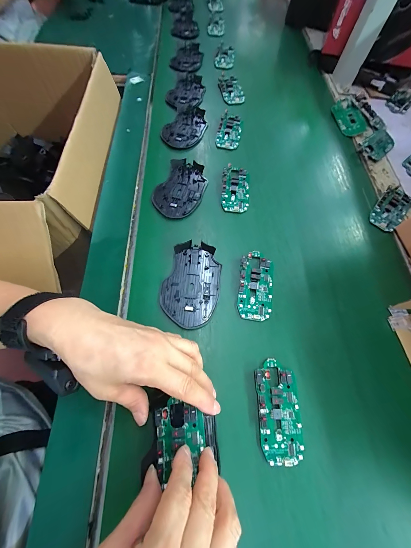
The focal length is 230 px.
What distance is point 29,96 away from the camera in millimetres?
430

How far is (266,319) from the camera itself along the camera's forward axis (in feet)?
0.945

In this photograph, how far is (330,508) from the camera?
0.719 ft

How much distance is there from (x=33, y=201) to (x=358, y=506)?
46.8cm

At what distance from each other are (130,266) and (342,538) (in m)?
0.364

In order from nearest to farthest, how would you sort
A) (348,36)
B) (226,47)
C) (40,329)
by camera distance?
(40,329), (348,36), (226,47)

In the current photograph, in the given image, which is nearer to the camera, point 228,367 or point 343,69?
point 228,367

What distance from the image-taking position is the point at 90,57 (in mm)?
358

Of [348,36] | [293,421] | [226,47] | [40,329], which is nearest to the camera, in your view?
[40,329]

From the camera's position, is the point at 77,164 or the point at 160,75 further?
the point at 160,75

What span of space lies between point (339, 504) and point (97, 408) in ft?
0.856

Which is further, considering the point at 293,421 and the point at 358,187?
the point at 358,187

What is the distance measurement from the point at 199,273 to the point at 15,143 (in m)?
0.519

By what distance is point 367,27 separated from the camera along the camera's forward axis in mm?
411

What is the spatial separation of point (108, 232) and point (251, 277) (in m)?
0.211

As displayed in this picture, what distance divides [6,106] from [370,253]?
724 millimetres

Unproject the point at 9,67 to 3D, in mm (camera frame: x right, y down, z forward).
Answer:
(-323, -340, 371)

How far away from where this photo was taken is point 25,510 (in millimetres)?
255

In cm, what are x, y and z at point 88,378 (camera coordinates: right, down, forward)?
(-9.5, 8.5, 18.4)

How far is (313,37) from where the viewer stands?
1.913ft

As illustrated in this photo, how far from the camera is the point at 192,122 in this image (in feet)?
1.405

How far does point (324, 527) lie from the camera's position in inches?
8.44

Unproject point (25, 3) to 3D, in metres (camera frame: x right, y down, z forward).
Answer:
(-0.319, -0.481, 0.400)
